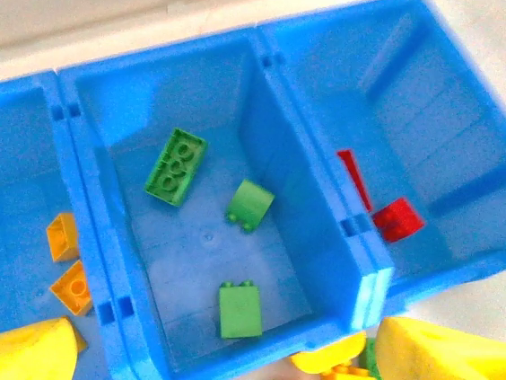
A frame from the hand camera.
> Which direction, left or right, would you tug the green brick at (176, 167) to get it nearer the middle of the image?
right
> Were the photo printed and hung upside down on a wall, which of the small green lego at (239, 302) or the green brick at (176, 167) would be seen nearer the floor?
the green brick
